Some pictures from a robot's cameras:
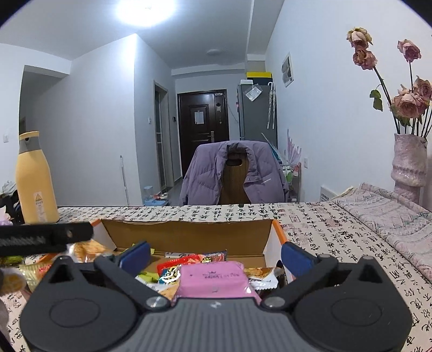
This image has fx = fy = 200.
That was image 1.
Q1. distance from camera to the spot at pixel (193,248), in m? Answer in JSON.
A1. {"result_m": 0.34}

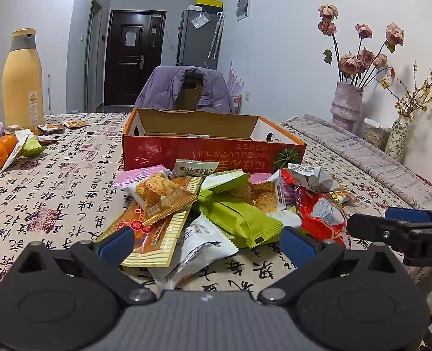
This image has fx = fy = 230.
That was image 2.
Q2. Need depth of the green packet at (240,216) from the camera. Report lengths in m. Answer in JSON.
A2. {"result_m": 0.22}

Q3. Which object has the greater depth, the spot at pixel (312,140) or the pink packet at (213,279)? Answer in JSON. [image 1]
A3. {"result": "spot at pixel (312,140)"}

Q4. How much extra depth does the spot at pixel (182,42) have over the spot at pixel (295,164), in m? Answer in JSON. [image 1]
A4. {"result_m": 0.80}

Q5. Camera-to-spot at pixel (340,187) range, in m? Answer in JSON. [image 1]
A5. {"result_m": 1.09}

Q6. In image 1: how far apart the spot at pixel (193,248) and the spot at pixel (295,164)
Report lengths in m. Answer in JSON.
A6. {"result_m": 1.79}

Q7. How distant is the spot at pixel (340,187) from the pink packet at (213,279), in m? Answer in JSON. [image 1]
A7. {"result_m": 1.21}

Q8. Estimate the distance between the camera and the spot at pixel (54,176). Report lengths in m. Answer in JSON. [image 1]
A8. {"result_m": 2.68}

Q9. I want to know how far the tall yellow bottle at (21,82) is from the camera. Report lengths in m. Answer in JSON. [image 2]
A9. {"result_m": 0.41}

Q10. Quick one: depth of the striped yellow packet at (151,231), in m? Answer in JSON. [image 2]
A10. {"result_m": 0.21}

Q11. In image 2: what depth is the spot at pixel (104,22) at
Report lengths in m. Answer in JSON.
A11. {"result_m": 3.30}

